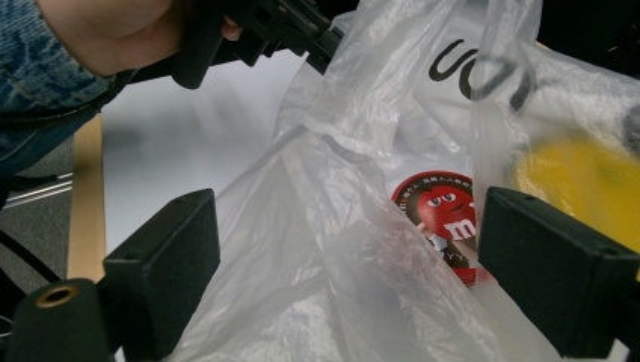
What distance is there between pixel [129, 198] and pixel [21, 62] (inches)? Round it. Best guess: 5 in.
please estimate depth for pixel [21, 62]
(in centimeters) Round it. 19 cm from the camera.
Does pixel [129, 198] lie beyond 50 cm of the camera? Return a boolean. False
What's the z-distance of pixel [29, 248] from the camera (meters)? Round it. Close to 0.97 m.
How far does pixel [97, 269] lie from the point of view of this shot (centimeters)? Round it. Roughly 24 cm from the viewpoint.
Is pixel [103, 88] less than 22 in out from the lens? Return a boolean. True
